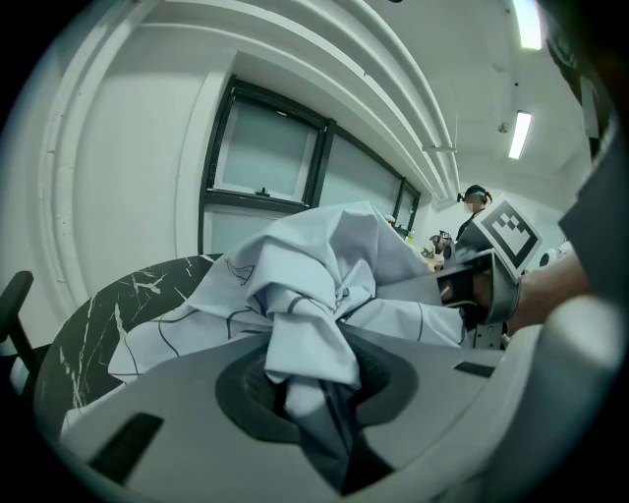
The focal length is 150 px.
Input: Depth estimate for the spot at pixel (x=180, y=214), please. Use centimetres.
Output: That's 59.0 centimetres.
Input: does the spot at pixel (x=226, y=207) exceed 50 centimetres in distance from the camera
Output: yes
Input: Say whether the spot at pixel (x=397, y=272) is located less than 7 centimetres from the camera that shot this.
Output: no
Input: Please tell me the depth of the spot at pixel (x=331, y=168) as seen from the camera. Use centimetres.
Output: Close to 135.7 centimetres.
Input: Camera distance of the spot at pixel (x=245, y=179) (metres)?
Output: About 1.009 metres.
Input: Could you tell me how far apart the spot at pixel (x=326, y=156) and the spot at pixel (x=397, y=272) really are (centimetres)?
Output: Around 136.6 centimetres, point to point.
